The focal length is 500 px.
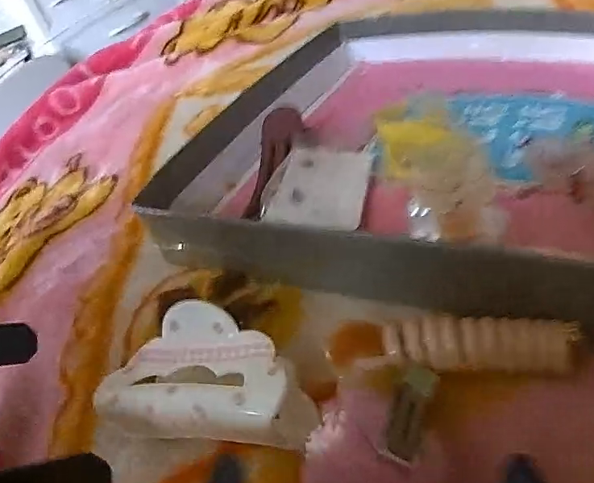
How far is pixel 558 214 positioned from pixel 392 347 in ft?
0.305

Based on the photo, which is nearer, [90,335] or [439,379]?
[439,379]

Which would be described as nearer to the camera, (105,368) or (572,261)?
(572,261)

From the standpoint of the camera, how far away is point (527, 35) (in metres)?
0.285

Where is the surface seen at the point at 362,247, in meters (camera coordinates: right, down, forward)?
(0.022, 0.002, 0.164)

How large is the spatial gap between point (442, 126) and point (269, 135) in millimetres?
97

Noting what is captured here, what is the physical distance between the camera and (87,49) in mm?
1325

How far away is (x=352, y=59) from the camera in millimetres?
369

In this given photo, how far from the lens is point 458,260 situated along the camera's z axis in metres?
0.144

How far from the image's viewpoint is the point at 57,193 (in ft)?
1.396

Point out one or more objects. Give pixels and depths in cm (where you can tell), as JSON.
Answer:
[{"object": "peach spiral hair tie", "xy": [483, 344]}, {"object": "grey tray", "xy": [541, 286], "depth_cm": 13.1}, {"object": "small flat hair clip", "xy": [410, 417], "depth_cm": 12.0}]

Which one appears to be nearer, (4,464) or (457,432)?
(457,432)

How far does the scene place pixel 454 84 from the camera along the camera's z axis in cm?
29.3

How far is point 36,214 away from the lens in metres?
0.408

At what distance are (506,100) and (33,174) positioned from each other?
18.60 inches

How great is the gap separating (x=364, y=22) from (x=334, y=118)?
0.324ft

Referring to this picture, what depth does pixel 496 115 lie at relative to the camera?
24.5cm

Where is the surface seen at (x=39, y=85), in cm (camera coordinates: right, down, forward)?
(-71.1, -45.4, 118.3)
